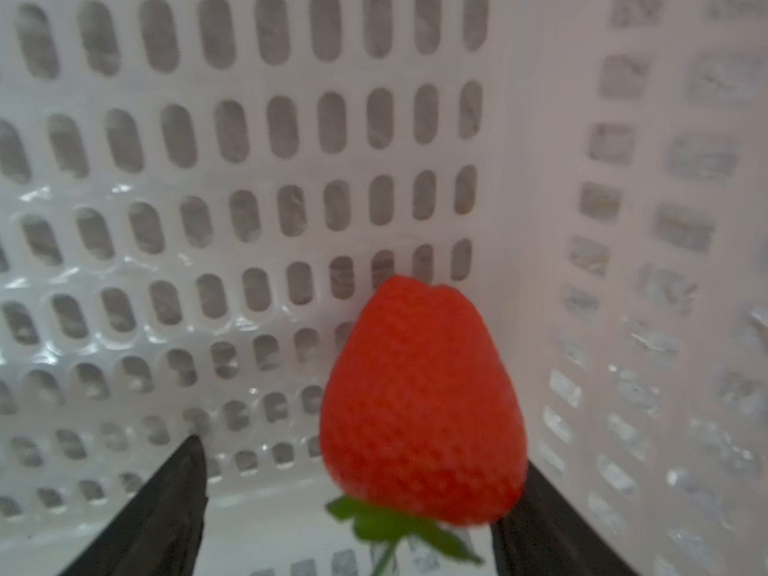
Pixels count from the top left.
The red strawberry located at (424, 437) sits 6.8 cm from the camera.
To bring the fingertips to the white perforated basket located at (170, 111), the gripper must move 3.5 cm left, 7.4 cm up and 1.5 cm forward.
Horizontally, the red strawberry is offset from the gripper to the right.
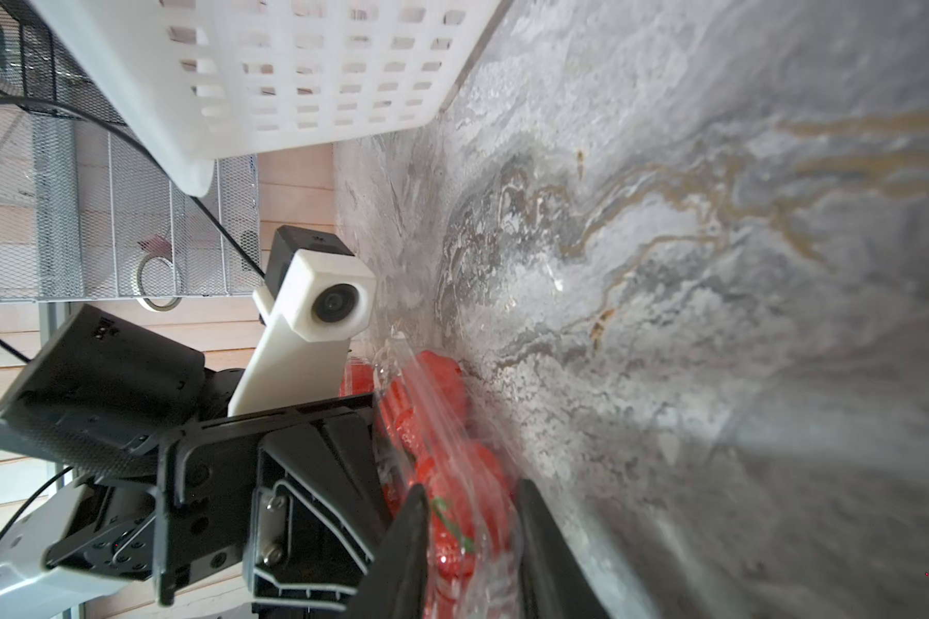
The white perforated basket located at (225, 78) sits 10.1 cm from the camera.
Horizontally, the white perforated basket is offset from the gripper to the left.
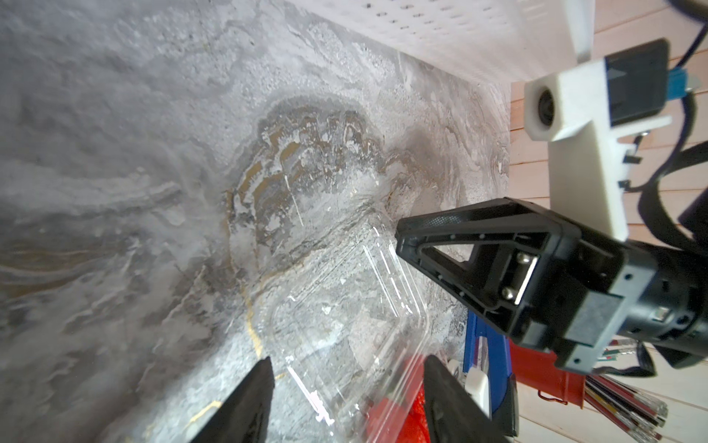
The container located at (347, 329) sits 16.1 cm from the camera.
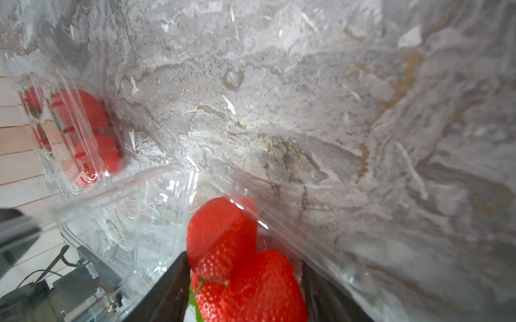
The red strawberry located at (262, 295) sits 7.9 cm from the camera.
